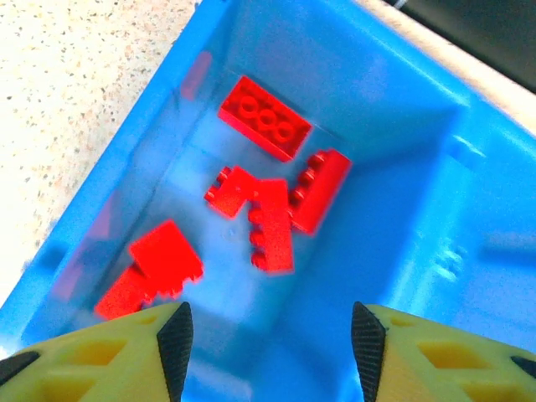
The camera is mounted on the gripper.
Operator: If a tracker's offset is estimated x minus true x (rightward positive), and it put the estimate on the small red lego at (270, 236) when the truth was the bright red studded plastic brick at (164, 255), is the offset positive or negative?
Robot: Positive
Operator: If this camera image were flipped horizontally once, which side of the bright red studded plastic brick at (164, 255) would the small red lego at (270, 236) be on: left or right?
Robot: Left
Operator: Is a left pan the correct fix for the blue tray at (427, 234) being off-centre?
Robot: No
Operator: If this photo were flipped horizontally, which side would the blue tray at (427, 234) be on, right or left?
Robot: Left
